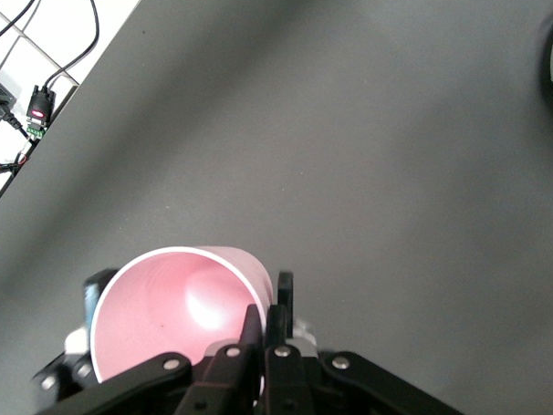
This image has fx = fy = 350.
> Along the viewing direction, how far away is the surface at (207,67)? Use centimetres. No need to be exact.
approx. 56 cm
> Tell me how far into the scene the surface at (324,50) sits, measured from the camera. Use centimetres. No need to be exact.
approx. 53 cm
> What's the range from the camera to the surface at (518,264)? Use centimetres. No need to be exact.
approx. 57 cm
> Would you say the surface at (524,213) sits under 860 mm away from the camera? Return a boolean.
true
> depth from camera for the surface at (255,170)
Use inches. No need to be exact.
approx. 23 in
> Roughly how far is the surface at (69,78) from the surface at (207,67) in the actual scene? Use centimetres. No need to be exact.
approx. 24 cm
